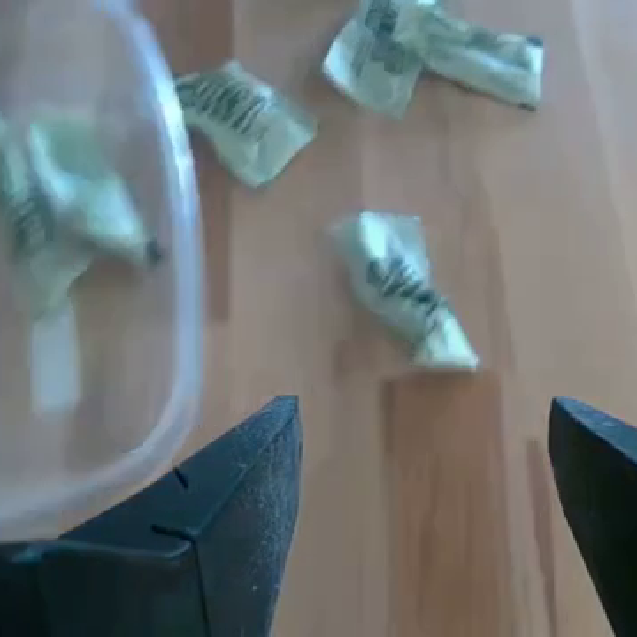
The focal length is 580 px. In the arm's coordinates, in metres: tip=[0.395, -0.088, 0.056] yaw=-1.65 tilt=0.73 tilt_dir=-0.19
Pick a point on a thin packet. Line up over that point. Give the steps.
Thin packet: pixel (257, 130)
Where the gripper would land: (393, 461)
Offset right in the picture: about -0.047 m
Offset up in the picture: about 0.106 m
Picture right, in the arm's axes = (cos(yaw), sin(yaw)) = (cos(-1.65), sin(-1.65)) = (-0.079, -0.997)
Picture up, in the arm's axes = (-sin(yaw), cos(yaw)) = (0.997, -0.079)
Move = offset right * picture right + offset up * picture up = -0.047 * (-0.079, -0.997) + 0.106 * (0.997, -0.079) = (0.109, 0.038) m
Target = tip + move = (0.395, -0.088) + (0.109, 0.038) = (0.504, -0.050) m
Distance to move = sqrt(0.109^2 + 0.038^2) = 0.115 m
Already lined up (within 0.02 m)? 0.115 >= 0.02, so no
